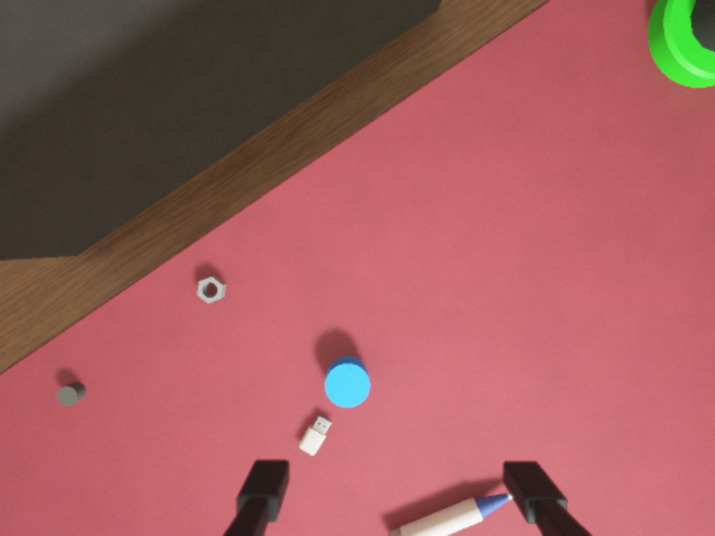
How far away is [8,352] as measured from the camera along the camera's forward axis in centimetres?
122.9

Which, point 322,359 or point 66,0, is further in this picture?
point 66,0

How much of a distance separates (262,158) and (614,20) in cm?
100.9

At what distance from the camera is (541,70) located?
0.335 metres

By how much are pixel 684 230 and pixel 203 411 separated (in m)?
0.442

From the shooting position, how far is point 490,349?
350mm

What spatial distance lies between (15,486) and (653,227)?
0.590 metres

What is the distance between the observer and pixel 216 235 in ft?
1.112

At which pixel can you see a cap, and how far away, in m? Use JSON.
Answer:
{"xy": [72, 393], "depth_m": 0.333}

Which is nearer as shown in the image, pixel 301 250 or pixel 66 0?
pixel 301 250

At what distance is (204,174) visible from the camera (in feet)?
3.957

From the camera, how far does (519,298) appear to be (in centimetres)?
34.8

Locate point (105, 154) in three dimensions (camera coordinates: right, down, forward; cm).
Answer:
(-50.2, -22.6, 81.1)

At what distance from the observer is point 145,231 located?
121.3 cm

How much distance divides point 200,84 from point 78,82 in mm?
236

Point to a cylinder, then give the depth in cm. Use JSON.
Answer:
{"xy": [347, 381], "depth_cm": 32.7}

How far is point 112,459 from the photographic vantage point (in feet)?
1.147

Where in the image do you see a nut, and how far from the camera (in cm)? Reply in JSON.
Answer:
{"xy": [206, 295], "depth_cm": 33.5}

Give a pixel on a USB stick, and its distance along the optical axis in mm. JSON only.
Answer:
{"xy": [315, 435], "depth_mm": 343}

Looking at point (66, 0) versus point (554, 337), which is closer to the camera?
point (554, 337)

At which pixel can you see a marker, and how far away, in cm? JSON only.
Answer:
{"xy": [453, 517], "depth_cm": 34.3}

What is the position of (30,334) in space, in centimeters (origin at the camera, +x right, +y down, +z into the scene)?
(-98.1, 20.0, 122.6)
